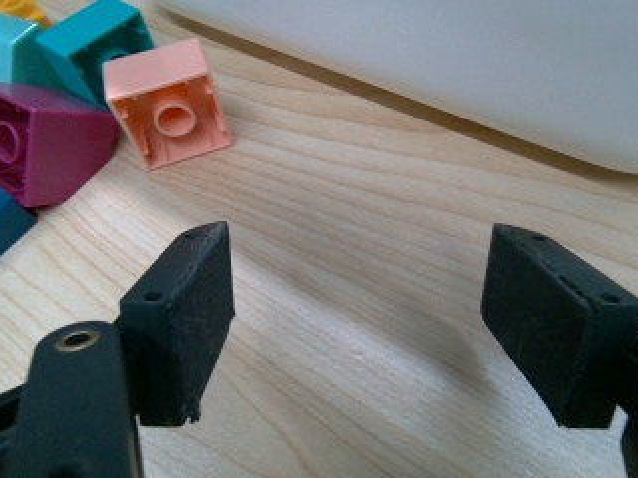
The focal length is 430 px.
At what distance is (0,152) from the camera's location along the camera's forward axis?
14.1 centimetres

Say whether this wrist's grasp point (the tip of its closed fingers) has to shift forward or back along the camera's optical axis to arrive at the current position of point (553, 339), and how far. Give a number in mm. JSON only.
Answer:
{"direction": "back", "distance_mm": 39}

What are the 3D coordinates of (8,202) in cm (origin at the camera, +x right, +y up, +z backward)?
(-9.6, 1.1, -13.5)

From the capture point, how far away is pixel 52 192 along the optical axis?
143 mm

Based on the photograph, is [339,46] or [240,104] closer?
[339,46]

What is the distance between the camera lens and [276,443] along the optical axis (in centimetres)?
10.3

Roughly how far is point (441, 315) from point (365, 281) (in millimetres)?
23

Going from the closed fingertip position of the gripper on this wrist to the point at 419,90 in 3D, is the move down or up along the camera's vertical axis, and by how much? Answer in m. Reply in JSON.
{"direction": "up", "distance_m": 0.055}

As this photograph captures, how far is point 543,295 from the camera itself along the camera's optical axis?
7.7cm

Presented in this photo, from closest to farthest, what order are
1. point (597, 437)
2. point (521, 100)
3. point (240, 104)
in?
point (597, 437) < point (521, 100) < point (240, 104)

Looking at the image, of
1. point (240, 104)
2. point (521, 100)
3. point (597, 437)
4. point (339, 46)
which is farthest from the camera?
point (240, 104)

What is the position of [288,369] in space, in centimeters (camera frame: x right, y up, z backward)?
(-0.8, -3.4, -11.2)

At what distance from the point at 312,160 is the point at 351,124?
0.022m

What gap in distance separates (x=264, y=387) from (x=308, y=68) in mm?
126

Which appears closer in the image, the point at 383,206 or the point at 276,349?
the point at 276,349

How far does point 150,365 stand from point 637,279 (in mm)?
125

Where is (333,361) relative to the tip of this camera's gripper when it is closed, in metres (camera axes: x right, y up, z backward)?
(-0.006, -0.025, 0.000)

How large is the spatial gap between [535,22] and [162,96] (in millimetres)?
107

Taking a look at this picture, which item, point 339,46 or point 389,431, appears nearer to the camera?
point 389,431

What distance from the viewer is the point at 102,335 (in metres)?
0.066

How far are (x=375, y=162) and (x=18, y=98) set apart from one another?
0.113 metres

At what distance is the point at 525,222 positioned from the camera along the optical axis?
13.0 cm

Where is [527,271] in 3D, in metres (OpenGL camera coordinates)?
(0.040, -0.006, -0.082)

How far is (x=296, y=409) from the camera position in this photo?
0.107 metres

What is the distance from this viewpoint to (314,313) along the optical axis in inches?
4.72

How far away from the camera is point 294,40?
15.6cm

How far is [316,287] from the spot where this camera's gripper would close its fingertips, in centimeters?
1.8
